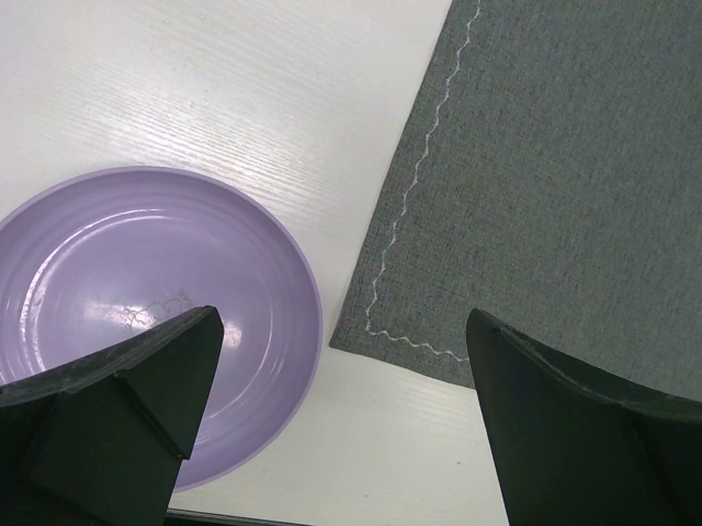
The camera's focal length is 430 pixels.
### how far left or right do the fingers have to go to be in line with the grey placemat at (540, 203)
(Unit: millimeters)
156 millimeters right, approximately.

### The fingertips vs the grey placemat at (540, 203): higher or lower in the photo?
In the photo, the fingertips appear lower than the grey placemat at (540, 203).

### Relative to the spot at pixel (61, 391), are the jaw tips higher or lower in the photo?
The jaw tips are higher in the photo.

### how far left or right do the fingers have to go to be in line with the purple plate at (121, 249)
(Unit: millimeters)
140 millimeters left, approximately.

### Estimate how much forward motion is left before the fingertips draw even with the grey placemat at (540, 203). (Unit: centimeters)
Approx. 18.6 centimeters.

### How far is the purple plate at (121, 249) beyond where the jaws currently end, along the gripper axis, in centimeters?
About 8.8 centimeters, forward only.

